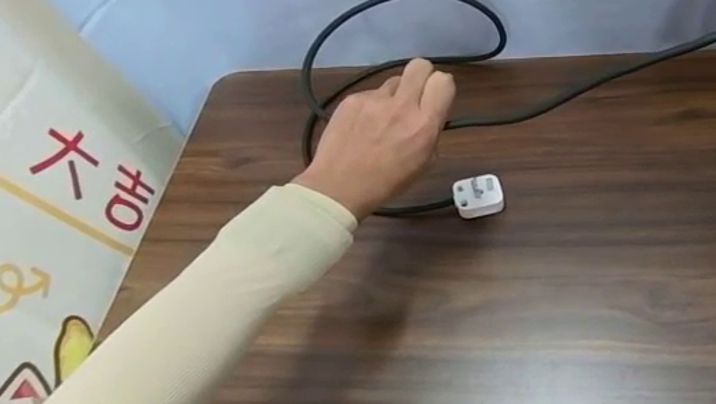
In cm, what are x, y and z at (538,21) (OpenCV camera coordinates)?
(18.7, -21.1, 65.2)

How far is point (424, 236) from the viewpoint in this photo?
646mm

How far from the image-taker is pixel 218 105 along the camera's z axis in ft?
2.935

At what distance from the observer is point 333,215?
1.510 feet

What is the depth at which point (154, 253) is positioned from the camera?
75.0cm

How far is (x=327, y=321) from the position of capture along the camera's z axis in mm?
631

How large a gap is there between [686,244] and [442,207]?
0.239 m

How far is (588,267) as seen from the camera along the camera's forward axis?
566mm

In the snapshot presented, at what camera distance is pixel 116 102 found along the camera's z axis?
0.819m

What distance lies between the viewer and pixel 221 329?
42.0 cm

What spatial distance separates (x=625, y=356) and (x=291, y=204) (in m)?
0.301

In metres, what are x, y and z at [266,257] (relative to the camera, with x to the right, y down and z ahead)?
(-0.054, 0.038, 0.438)

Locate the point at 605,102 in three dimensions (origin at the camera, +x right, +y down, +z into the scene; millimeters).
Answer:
(268, -121, 669)

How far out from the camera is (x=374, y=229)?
26.27 inches

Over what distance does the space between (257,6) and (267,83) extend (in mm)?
164
